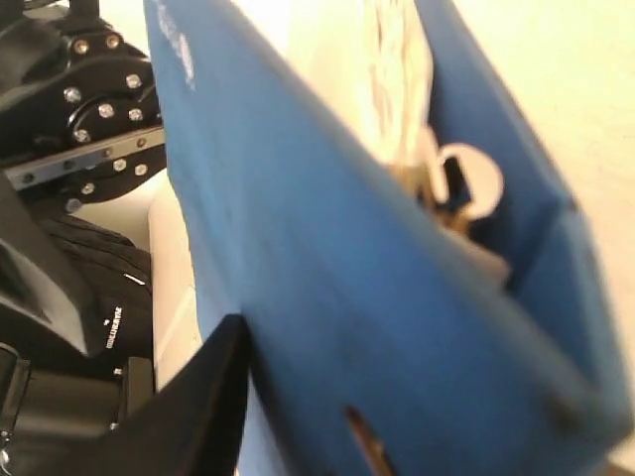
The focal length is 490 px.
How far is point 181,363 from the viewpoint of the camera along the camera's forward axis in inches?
18.54

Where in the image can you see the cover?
[397, 297]

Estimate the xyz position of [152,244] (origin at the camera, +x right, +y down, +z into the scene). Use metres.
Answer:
(-0.251, 0.039, 0.751)

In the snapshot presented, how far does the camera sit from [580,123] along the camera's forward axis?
0.188 meters

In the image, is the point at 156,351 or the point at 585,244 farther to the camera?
the point at 156,351

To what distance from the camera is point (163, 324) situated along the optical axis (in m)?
0.563

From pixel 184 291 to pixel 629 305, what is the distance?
462 mm

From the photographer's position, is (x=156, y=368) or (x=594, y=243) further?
(x=156, y=368)

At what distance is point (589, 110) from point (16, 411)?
476 mm

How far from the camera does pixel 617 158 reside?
6.73 inches

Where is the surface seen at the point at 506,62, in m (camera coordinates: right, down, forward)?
(0.090, -0.074, 0.234)

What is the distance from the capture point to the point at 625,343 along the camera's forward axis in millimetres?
149

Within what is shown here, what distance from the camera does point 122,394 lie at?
18.77 inches

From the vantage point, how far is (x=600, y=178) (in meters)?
0.174

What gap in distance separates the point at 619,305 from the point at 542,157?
0.212 feet

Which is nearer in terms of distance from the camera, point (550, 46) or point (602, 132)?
point (602, 132)

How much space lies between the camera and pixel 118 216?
2.650 feet

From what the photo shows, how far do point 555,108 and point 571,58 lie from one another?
0.074 feet
